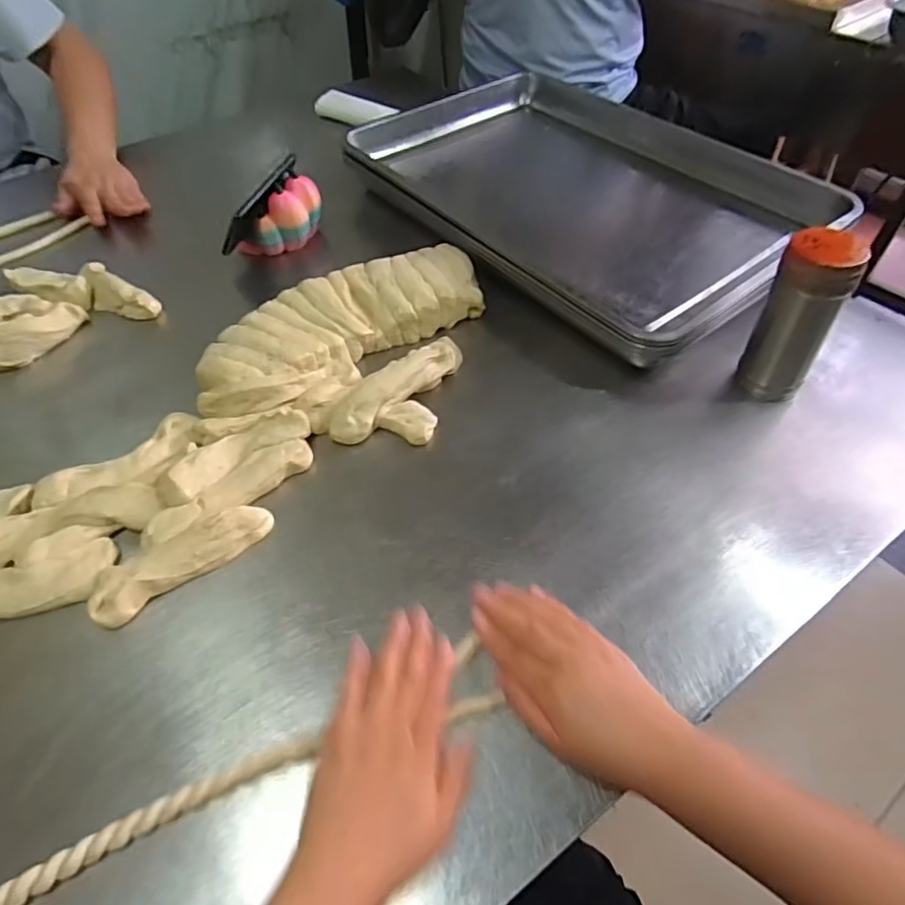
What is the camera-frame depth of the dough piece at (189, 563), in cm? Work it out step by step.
Edges: (89, 617), (266, 510)
Real size parallel to the image plane: about 16.1 cm
Size in pixels = sqrt((266 - 89)^2 + (617 - 510)^2) = 207 px
Focal length: about 590 px
Distance from the camera = focal length * real size / size in pixels = 590 * 16.1 / 207 = 45.9 cm
